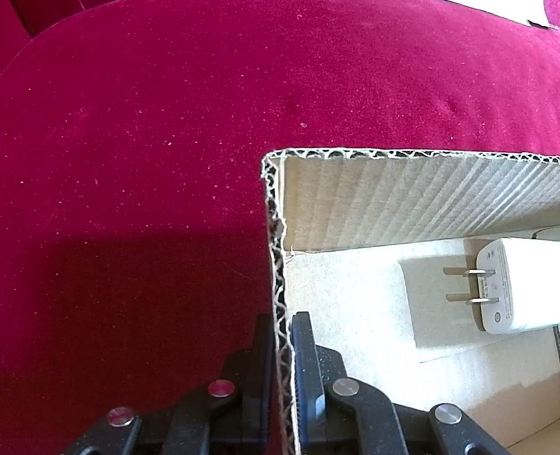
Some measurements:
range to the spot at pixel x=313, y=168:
8.9 cm
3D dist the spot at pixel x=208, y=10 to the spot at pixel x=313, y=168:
21.9 cm
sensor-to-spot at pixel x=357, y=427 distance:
6.2 cm
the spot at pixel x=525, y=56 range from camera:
22.1 cm
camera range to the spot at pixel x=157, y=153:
15.9 cm
